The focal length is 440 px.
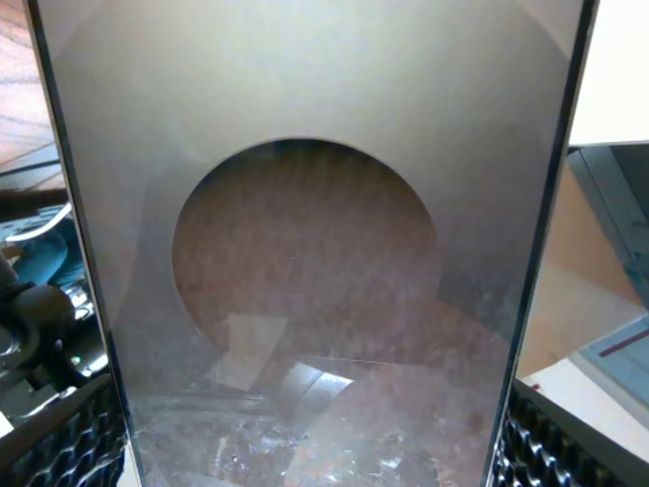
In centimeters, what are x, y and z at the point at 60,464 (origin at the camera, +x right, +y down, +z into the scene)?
(-4.3, 3.6, 6.9)

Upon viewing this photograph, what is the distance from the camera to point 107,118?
0.069 m

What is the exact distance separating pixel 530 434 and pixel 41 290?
1.554ft

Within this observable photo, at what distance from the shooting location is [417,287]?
7.9 cm

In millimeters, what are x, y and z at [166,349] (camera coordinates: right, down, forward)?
(-31, 21, 85)

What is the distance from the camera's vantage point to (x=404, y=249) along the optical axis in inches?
3.01

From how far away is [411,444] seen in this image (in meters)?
0.091

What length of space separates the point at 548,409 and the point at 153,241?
0.075 metres

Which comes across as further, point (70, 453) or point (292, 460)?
point (292, 460)

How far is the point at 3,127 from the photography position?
0.330 m

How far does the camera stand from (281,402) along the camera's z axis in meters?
0.089

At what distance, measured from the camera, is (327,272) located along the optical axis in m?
0.078

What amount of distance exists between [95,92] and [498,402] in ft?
0.299

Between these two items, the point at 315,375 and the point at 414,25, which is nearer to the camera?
the point at 414,25

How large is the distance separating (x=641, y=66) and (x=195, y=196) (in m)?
0.718

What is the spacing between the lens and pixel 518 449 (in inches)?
3.30

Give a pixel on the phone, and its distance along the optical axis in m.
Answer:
[308, 161], 0.072 m
